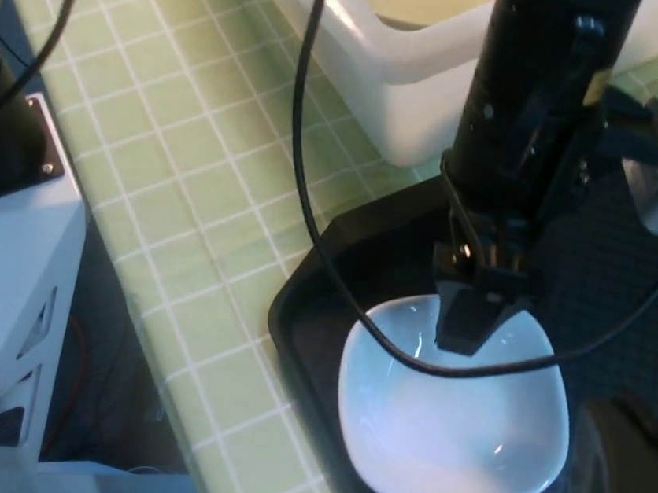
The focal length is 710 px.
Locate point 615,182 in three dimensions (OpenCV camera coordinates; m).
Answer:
(0.194, -0.044, 0.475)

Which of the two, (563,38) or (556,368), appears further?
(556,368)

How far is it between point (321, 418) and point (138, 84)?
29.7 centimetres

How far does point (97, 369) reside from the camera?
119.9cm

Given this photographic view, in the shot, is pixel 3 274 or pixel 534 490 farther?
pixel 3 274

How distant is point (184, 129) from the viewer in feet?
1.74

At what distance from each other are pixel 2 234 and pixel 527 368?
370mm

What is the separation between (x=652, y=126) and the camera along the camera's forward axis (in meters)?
0.31

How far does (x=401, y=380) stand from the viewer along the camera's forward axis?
1.375ft

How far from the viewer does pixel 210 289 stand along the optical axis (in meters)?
0.46

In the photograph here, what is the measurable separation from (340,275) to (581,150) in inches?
7.43

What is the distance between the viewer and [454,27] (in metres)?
0.38

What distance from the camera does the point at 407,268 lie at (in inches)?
18.08

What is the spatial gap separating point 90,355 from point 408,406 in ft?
3.00

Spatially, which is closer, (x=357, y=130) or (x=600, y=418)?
(x=600, y=418)

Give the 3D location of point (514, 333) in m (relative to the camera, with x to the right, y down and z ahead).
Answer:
(0.110, 0.052, 0.416)

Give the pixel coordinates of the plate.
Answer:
[448, 430]

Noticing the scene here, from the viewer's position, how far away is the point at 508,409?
405 millimetres
